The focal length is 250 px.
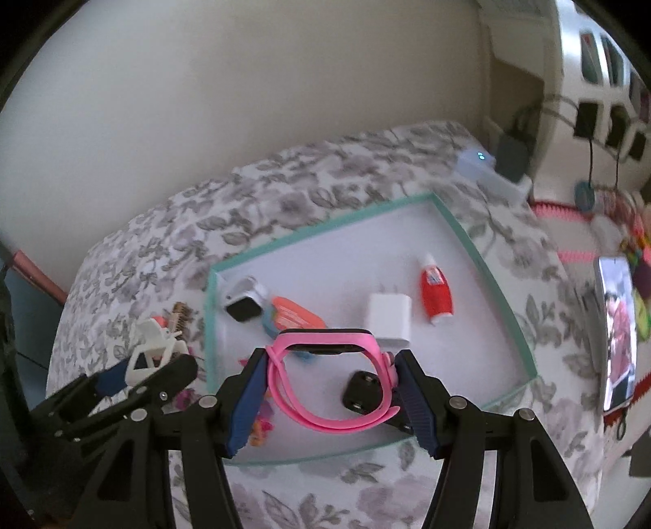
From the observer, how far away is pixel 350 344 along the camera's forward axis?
112 millimetres

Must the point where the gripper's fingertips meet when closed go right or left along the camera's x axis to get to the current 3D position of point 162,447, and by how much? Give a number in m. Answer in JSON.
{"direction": "left", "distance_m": 0.059}

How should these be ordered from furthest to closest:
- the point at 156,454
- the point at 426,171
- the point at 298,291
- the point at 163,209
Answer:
the point at 163,209, the point at 426,171, the point at 298,291, the point at 156,454

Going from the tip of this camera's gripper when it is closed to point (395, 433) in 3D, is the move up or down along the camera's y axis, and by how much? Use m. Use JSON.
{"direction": "down", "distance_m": 0.088}

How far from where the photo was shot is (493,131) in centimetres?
37.7

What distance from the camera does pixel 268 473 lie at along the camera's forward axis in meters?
0.19

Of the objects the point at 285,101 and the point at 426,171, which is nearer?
the point at 426,171

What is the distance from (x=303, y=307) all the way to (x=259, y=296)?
0.05m

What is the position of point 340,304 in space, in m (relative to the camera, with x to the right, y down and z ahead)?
(0.011, 0.019, 0.254)

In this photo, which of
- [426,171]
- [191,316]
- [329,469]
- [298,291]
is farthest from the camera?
[426,171]

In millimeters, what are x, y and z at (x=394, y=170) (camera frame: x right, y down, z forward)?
(99, -177, 343)

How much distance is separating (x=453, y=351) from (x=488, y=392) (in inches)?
2.05

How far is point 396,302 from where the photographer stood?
212 mm

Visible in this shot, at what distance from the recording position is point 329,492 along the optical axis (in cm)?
16.6

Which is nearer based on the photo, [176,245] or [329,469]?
[329,469]

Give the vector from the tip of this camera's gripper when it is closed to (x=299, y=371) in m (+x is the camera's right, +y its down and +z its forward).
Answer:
(-0.031, 0.045, 0.101)

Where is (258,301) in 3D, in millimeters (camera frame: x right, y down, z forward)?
(-76, 16, 257)

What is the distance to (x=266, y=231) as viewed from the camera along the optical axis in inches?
13.55

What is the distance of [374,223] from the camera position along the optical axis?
0.946ft

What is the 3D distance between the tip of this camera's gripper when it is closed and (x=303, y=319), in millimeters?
108

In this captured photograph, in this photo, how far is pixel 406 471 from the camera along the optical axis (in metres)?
0.16

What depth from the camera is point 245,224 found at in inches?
14.45

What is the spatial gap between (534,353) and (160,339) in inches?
12.78

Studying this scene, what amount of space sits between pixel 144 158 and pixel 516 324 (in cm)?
78.5

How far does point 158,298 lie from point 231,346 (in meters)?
0.20

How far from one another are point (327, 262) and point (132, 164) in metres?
0.63

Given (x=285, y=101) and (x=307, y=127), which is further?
(x=307, y=127)
